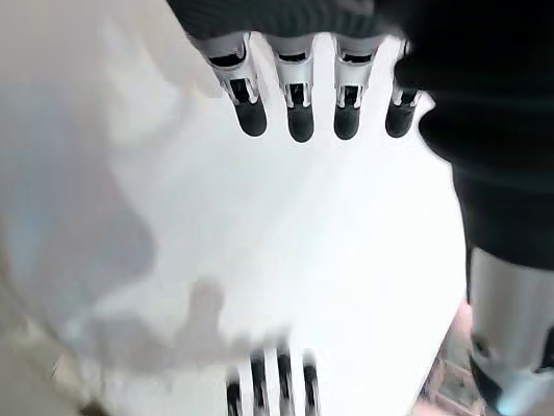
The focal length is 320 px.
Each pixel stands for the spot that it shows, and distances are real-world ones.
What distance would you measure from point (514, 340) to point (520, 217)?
4.4cm

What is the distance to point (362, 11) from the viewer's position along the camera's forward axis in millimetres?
72

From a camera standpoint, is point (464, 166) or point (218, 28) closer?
point (464, 166)

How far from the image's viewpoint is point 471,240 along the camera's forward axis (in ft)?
0.28

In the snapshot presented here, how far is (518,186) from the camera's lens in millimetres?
59

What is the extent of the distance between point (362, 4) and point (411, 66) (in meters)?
0.02

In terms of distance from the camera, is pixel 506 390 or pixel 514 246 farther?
pixel 506 390

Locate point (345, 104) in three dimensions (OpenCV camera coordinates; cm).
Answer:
(4.0, -6.0, 19.0)

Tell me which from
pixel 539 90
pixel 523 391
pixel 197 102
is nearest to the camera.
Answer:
pixel 539 90

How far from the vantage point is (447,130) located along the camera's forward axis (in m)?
0.06

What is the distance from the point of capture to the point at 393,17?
0.06 metres

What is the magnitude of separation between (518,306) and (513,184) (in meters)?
0.04

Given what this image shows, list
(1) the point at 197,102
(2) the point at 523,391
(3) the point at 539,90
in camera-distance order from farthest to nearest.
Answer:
1. (1) the point at 197,102
2. (2) the point at 523,391
3. (3) the point at 539,90

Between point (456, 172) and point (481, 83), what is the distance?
22 millimetres

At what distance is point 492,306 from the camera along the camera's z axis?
0.09 m

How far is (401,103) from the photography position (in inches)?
6.79

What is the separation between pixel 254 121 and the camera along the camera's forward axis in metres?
0.18

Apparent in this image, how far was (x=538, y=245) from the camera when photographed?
2.52 inches

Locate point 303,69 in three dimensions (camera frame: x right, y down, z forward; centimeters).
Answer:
(1.3, -6.7, 16.0)

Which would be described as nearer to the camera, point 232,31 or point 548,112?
point 548,112

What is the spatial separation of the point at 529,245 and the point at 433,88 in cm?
3.9

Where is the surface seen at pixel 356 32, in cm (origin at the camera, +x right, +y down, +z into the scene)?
(2.1, -4.5, 8.4)
